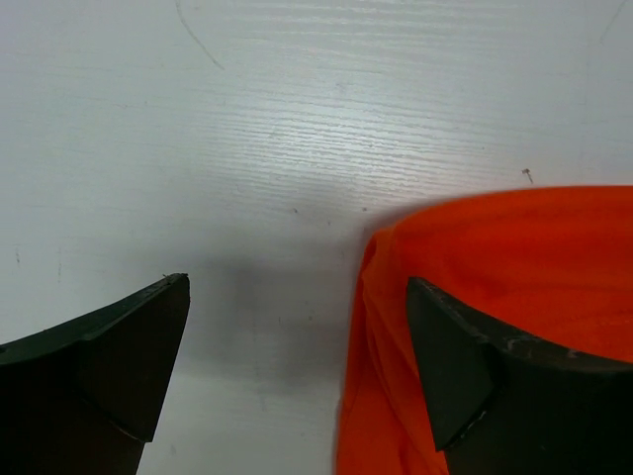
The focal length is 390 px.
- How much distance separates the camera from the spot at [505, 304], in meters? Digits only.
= 0.208
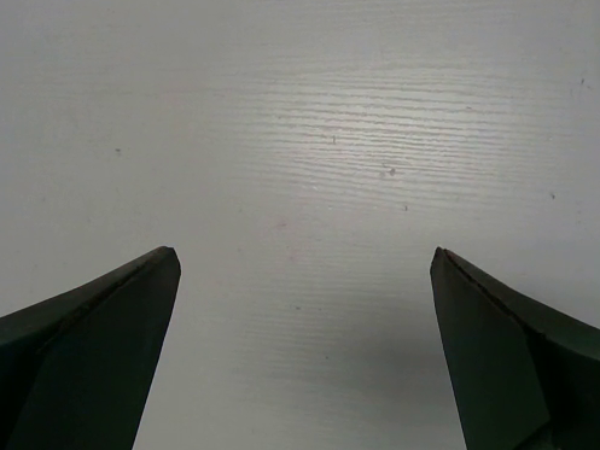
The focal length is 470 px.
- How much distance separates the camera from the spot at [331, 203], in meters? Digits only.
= 0.290
